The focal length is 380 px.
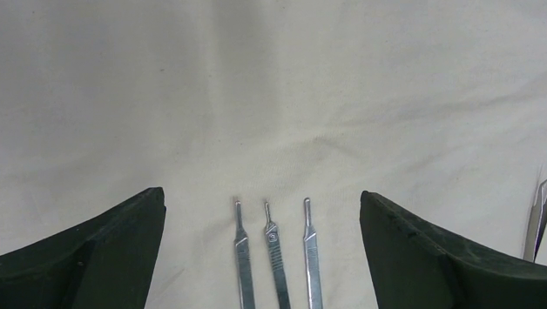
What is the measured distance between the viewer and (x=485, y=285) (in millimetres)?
65

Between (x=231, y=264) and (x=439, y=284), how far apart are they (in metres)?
0.210

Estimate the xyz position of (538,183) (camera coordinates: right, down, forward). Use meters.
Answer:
(0.210, 0.023, 0.298)

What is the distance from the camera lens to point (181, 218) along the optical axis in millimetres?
253

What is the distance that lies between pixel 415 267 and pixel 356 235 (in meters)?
0.195

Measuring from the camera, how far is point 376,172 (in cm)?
26.6

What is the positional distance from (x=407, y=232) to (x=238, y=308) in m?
0.224

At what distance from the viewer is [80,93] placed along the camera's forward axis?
0.210 m

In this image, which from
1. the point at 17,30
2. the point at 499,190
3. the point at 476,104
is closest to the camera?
the point at 17,30

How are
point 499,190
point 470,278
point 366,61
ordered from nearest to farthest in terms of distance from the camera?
point 470,278 → point 366,61 → point 499,190

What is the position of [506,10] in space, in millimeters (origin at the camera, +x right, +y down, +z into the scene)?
(147, -91, 238)

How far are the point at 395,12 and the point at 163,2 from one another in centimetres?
13.4

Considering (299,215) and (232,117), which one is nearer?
(232,117)

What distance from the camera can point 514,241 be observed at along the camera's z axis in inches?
12.52

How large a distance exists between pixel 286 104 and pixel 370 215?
0.116 meters

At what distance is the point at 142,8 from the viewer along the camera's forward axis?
0.654 ft

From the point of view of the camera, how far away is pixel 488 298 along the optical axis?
0.065 m

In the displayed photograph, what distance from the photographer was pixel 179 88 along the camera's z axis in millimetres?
219

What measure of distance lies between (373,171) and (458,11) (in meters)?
0.115

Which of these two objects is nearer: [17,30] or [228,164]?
[17,30]

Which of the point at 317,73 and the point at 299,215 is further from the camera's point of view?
the point at 299,215

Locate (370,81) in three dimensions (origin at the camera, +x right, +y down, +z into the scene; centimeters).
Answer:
(6.1, -4.6, 23.9)

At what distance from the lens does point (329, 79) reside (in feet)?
0.767
